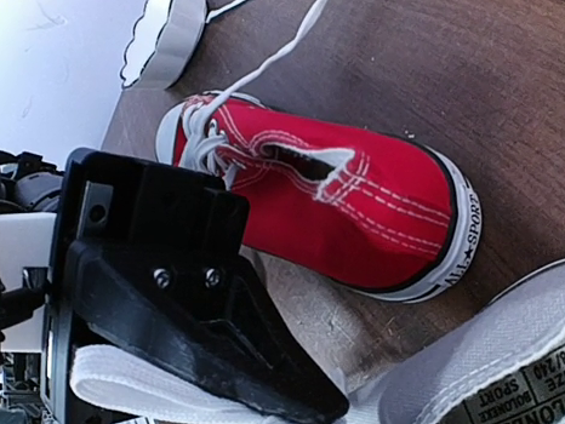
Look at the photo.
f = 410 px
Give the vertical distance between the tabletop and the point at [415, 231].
Its height is 48 mm.

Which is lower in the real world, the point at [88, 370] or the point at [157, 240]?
It's the point at [157, 240].

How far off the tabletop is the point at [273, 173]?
Its height is 38 mm.

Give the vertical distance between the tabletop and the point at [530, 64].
It's 0 mm up.

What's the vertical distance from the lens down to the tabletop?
The camera is at 150 mm.

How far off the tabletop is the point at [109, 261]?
It's 117 mm up.

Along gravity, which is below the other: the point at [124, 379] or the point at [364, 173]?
The point at [364, 173] is lower.

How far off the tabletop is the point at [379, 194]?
Its height is 66 mm.

